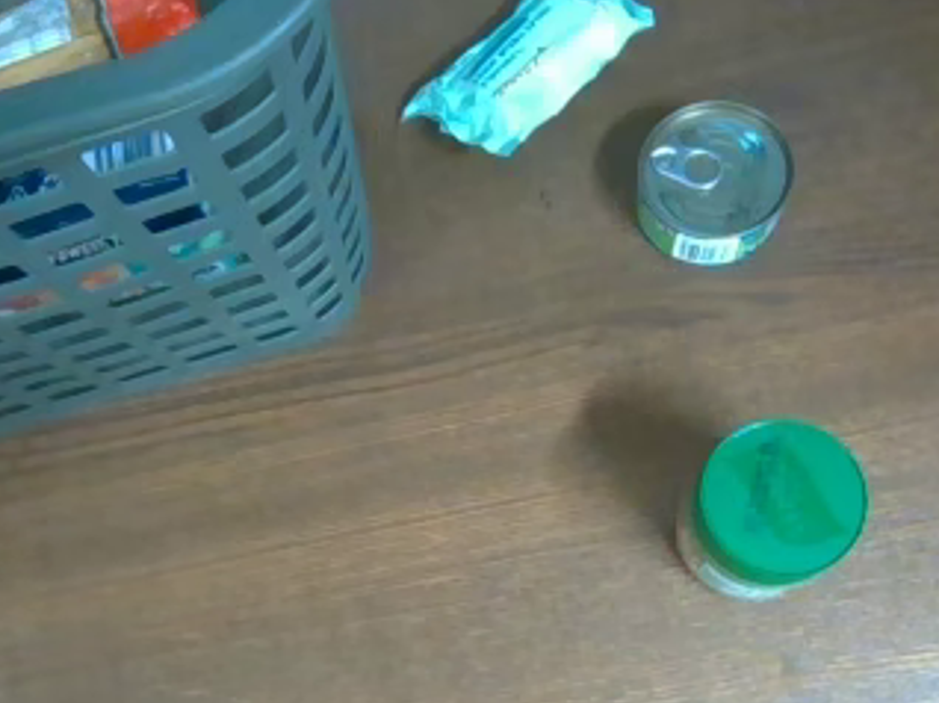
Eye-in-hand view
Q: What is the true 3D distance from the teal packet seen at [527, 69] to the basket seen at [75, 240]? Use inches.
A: 11.2 in
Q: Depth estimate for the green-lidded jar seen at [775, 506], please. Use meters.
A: 0.384 m
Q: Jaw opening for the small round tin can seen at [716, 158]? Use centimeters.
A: 7.3 cm
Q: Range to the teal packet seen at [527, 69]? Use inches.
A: 19.6 in
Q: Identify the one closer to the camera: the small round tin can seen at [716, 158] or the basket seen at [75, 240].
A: The basket
